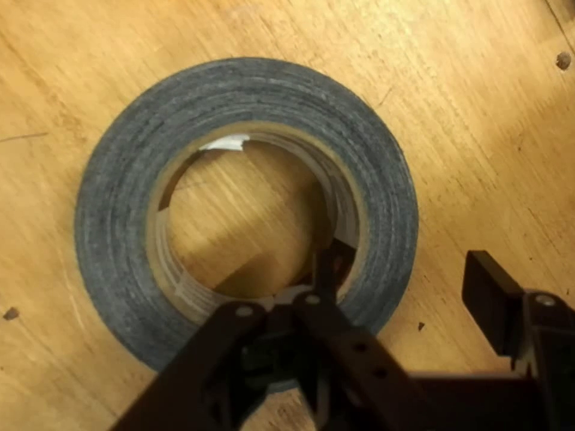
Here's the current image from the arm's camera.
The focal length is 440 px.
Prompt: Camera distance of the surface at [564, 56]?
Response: Approx. 23.3 cm

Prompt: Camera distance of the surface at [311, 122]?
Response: Approx. 16.6 cm

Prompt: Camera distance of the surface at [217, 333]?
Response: Approx. 10.9 cm

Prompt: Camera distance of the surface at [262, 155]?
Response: Approx. 21.1 cm

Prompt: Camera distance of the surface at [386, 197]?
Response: Approx. 17.3 cm

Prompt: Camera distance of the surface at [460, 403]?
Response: Approx. 8.5 cm

